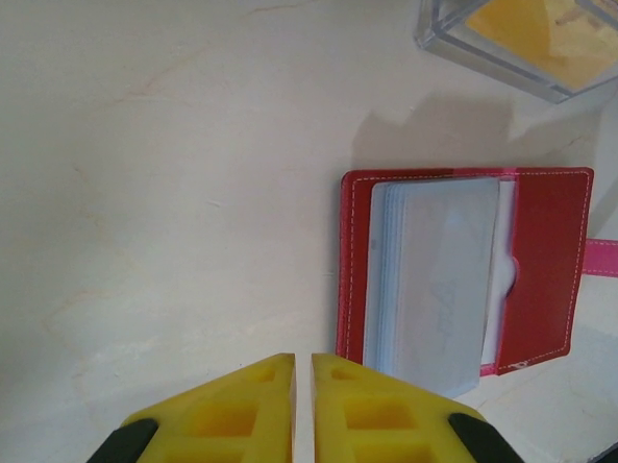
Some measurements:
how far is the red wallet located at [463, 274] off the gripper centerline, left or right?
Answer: right: 6.6 cm
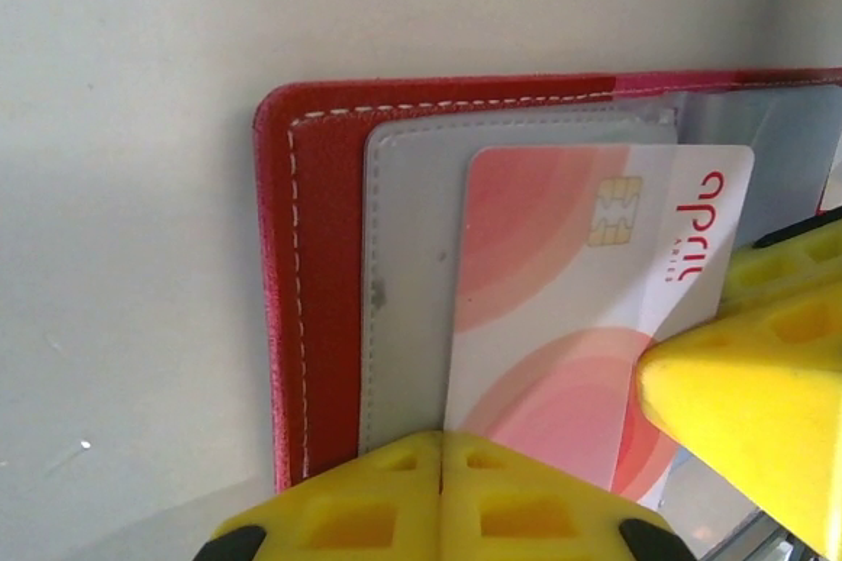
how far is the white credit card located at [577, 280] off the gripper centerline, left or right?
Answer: right: 2.1 cm
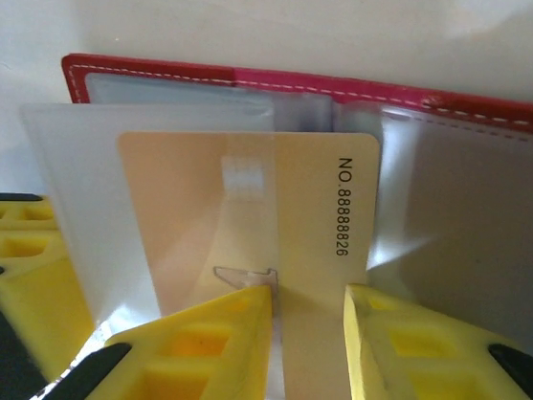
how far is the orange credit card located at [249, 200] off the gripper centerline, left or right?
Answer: left: 1.4 cm
